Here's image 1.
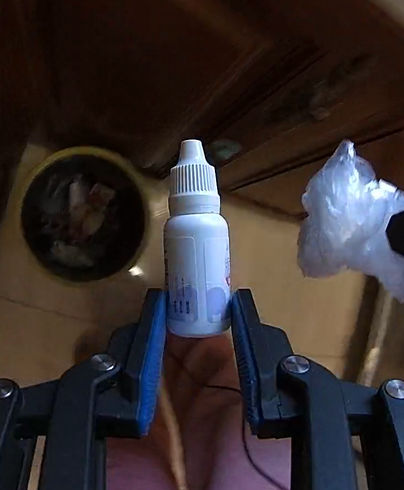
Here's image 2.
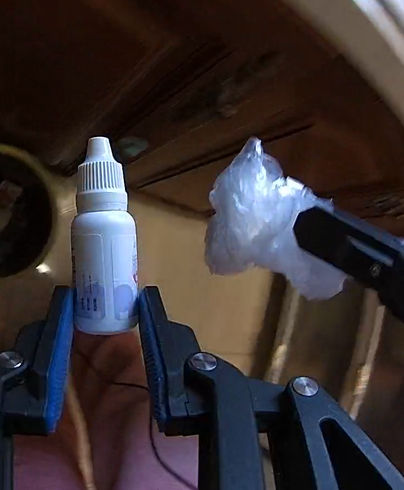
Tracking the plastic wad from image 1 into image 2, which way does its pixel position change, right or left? left
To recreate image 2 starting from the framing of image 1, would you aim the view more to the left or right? right
